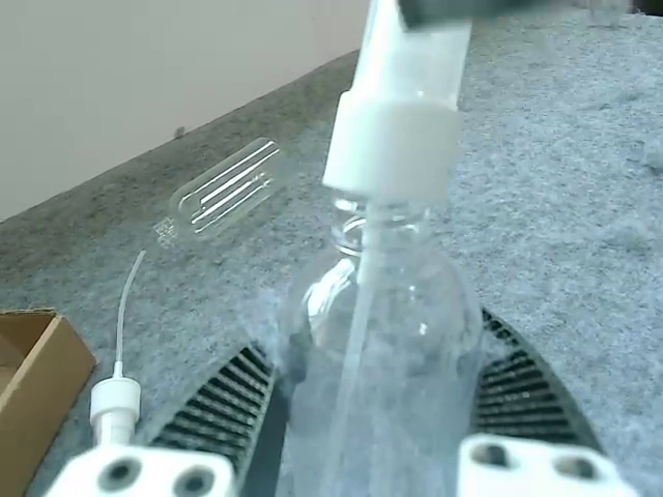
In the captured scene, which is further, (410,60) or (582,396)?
(582,396)

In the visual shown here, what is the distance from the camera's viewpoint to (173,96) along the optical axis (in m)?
0.46

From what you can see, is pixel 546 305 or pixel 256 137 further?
pixel 256 137

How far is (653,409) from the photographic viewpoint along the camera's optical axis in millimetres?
194

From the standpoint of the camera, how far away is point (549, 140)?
364 millimetres

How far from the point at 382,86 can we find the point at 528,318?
20.0 centimetres

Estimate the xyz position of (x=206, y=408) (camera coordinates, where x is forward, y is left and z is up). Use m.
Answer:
(0.092, 0.024, -0.032)

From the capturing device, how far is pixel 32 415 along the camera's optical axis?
0.22 metres

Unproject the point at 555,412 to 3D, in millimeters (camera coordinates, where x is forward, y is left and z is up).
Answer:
(85, -41, -30)

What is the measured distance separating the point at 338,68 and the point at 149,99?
0.765ft

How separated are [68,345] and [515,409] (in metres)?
0.23

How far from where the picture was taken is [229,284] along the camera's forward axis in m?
0.30

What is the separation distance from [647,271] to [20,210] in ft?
1.55

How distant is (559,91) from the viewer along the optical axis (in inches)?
16.62

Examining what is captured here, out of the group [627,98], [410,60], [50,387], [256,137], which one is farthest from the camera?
[256,137]

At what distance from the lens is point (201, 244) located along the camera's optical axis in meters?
0.35

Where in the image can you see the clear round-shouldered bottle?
(373, 388)

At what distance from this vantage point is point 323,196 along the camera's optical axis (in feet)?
1.20
